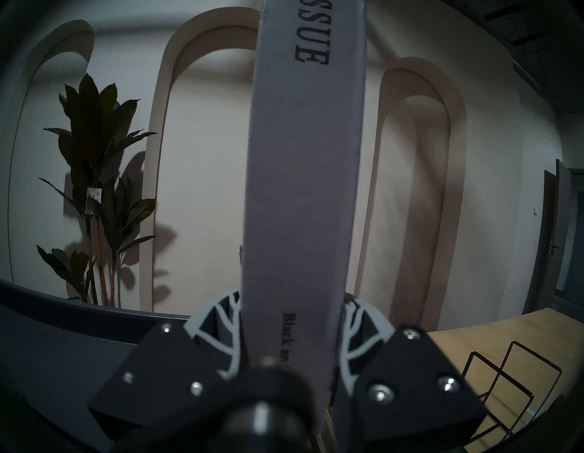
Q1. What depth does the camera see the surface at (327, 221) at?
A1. Around 8.4 centimeters

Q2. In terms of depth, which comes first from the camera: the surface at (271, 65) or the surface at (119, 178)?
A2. The surface at (271, 65)

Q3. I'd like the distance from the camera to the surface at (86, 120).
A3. Around 76.1 centimeters

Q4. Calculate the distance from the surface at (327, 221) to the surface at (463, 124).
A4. Around 207.1 centimeters

